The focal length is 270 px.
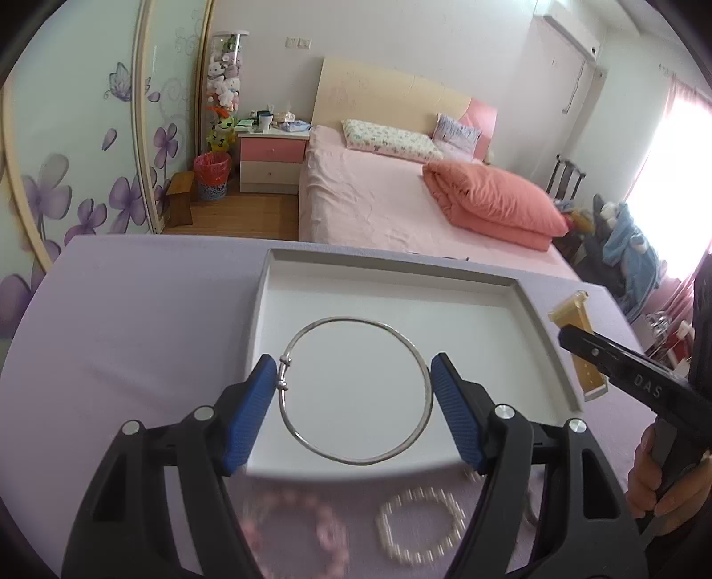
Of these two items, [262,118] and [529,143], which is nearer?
[262,118]

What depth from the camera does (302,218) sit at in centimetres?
121.3

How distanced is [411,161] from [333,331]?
1645mm

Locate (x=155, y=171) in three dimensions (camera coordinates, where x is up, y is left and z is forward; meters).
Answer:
(0.662, 1.106, 1.108)

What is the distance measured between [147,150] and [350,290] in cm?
141.4

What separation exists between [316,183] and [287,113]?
0.91 metres

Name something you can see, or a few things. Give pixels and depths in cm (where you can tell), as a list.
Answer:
- tray [263, 312]: 23.9 cm
- silver bangle [356, 390]

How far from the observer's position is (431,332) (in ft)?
0.92

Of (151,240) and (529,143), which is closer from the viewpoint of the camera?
(151,240)

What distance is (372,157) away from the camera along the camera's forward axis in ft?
4.81

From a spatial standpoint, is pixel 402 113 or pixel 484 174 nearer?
pixel 484 174

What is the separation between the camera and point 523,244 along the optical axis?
1172mm

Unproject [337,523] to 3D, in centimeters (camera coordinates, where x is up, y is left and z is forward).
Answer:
(-16.3, 1.3, 14.0)

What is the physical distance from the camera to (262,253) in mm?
307

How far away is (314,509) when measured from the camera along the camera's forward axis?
0.475 ft

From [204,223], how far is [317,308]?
1.52m

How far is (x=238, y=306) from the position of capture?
250mm

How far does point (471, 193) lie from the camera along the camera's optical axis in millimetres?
1002
